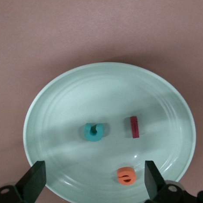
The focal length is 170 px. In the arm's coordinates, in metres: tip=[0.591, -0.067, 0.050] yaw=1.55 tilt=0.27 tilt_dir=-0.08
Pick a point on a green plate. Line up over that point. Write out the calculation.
Green plate: pixel (59, 103)
Going straight down, the gripper lands at: (98, 139)
Error right in the picture: about -0.042 m
Error up in the picture: about 0.047 m
Picture right, in the arm's axes = (cos(yaw), sin(yaw)) = (cos(1.55), sin(1.55)) = (0.021, 1.000)
Picture up, in the arm's axes = (-sin(yaw), cos(yaw)) = (-1.000, 0.021)
Move = error right * picture right + error up * picture up = -0.042 * (0.021, 1.000) + 0.047 * (-1.000, 0.021) = (-0.048, -0.041) m
Target = tip + move = (0.591, -0.067) + (-0.048, -0.041) = (0.543, -0.108) m
Length of the move = sqrt((-0.048)^2 + (-0.041)^2) = 0.063 m
Lined up before moving (within 0.02 m)? 0.063 >= 0.02, so no
